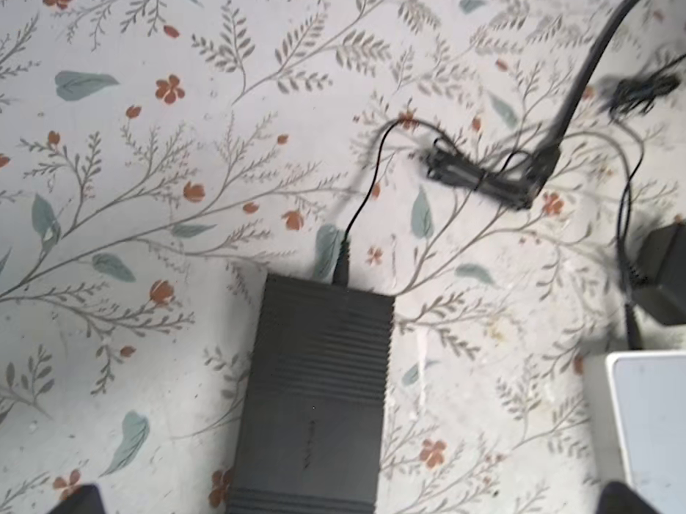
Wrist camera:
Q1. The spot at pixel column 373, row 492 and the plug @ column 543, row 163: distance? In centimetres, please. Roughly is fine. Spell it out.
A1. twenty-one centimetres

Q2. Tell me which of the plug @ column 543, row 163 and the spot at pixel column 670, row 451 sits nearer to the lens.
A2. the spot at pixel column 670, row 451

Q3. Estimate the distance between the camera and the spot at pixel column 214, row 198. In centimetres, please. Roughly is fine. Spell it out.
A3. twenty-seven centimetres

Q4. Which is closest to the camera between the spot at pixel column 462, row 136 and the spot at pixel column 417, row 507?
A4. the spot at pixel column 417, row 507

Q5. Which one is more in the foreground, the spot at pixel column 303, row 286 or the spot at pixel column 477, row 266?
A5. the spot at pixel column 303, row 286

